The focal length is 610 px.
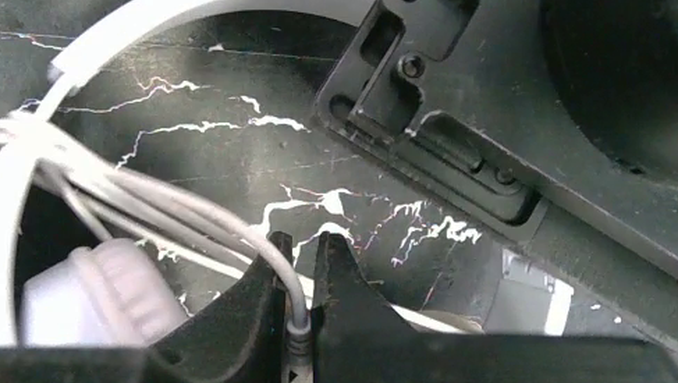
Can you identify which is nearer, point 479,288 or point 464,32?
point 464,32

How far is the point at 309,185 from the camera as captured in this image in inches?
8.12

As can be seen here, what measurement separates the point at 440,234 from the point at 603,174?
134 mm

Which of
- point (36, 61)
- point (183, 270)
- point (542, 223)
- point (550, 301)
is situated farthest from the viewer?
point (550, 301)

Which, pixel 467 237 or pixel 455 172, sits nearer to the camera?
pixel 455 172

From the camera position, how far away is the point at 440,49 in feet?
0.353

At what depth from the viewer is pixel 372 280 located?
22.8 centimetres

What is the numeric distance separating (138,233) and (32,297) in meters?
0.053

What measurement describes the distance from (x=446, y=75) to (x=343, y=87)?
0.071ft

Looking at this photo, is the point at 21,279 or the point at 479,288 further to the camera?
the point at 479,288

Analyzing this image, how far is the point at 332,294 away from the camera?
99 millimetres

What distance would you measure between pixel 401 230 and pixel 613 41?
0.483 ft

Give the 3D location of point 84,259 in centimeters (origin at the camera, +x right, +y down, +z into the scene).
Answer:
(-5.7, 1.5, 13.5)

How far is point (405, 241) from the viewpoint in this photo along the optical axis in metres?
0.230

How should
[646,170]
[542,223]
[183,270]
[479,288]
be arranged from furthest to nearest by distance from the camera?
[479,288] > [183,270] > [542,223] > [646,170]

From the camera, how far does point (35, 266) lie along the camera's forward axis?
0.564ft

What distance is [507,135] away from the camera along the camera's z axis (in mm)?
103

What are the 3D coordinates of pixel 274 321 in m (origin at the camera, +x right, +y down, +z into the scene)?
(-0.010, 0.020, 0.092)

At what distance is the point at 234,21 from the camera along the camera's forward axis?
0.181 meters

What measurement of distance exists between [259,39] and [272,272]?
9.7 centimetres

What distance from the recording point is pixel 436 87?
102 mm

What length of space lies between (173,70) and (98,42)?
2.3 cm

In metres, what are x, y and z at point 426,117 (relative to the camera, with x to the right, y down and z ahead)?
(0.015, -0.013, 0.103)
